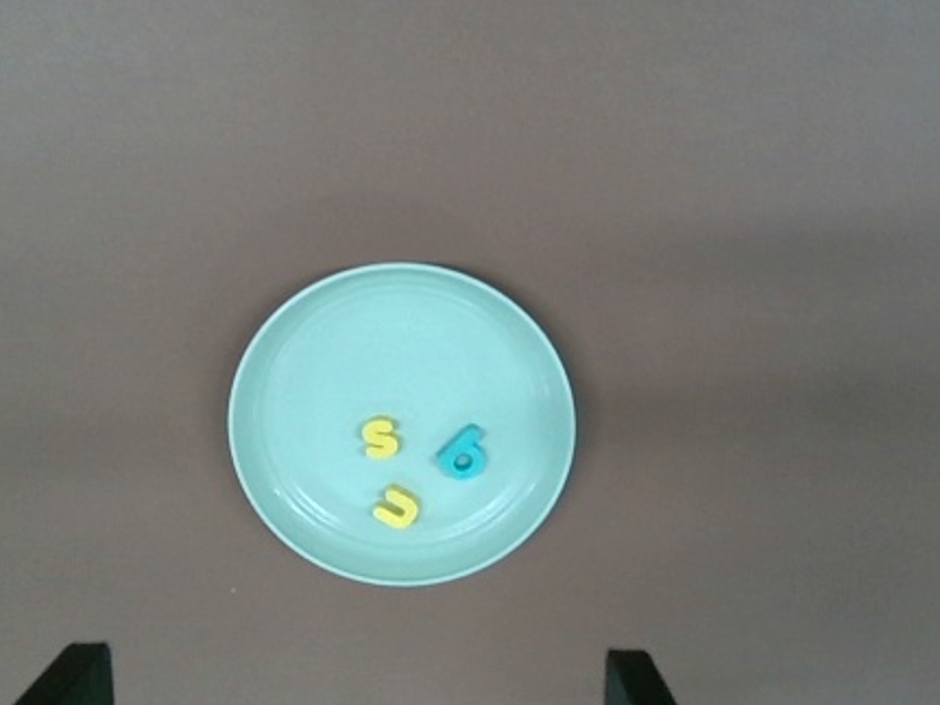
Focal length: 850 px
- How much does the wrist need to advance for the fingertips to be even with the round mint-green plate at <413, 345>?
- 0.328 metres
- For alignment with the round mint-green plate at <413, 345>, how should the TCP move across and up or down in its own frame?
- right 0.009 metres; up 0.031 metres
